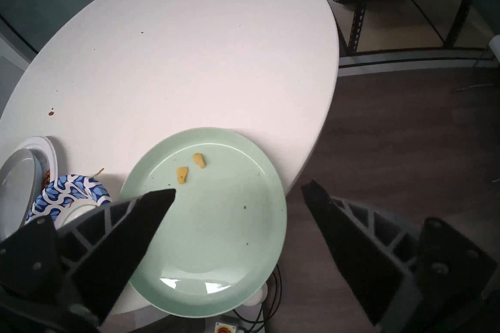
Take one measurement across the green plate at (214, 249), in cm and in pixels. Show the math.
Real size: about 18.2 cm
Opposite edges: (194, 129), (216, 314)
Size in pixels = sqrt((216 - 194)^2 + (314 - 129)^2) = 186 px
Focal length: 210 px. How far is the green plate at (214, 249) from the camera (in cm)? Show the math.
Distance from the camera = focal length * real size / size in pixels = 210 * 18.2 / 186 = 20.5 cm
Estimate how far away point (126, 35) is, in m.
0.431
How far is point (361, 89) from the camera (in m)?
1.033
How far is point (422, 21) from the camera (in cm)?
107.8
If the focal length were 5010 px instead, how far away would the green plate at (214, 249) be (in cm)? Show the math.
Distance from the camera = focal length * real size / size in pixels = 5010 * 18.2 / 186 = 490.2 cm
